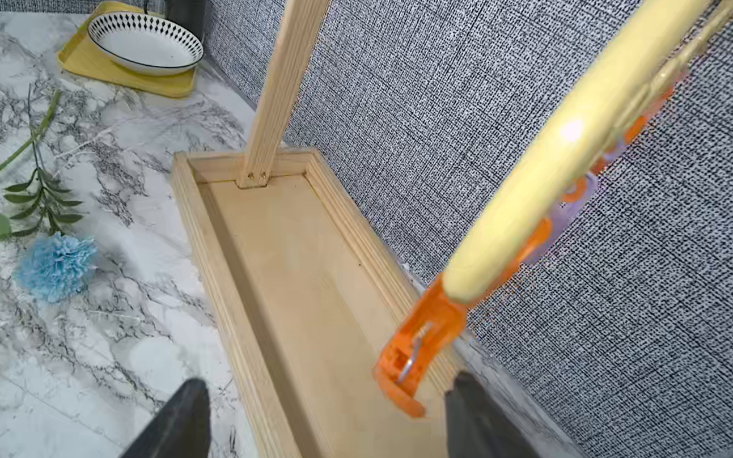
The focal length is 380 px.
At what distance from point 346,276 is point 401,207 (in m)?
0.152

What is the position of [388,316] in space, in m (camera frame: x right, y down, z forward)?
(0.025, 0.106, 0.532)

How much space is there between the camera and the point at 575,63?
17.00 inches

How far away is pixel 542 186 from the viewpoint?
76 millimetres

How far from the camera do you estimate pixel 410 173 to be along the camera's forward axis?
0.605 metres

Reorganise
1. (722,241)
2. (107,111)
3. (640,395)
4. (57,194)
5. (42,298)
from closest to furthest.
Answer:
(42,298) → (722,241) → (57,194) → (640,395) → (107,111)

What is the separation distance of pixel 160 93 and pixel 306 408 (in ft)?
1.817

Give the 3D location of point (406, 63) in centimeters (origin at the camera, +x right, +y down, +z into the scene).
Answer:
(5.8, -23.2, 55.5)

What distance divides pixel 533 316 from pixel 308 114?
1.580 feet

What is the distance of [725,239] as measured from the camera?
0.403m

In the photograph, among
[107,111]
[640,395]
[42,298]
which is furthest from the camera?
[107,111]

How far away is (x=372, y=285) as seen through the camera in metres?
0.557

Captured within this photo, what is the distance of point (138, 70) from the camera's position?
24.50 inches

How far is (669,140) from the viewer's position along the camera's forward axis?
404 mm

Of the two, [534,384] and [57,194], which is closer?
[57,194]

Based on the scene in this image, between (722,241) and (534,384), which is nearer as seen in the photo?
(722,241)

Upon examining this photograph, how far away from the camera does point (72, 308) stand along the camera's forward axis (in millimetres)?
370

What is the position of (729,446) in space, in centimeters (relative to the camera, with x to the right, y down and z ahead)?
(36.8, 20.4, 45.9)

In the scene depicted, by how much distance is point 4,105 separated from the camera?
0.485 m

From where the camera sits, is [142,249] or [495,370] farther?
[495,370]

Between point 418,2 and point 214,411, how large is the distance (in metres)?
0.531

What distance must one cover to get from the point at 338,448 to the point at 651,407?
1.183 ft

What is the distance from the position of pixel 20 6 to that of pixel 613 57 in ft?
3.291
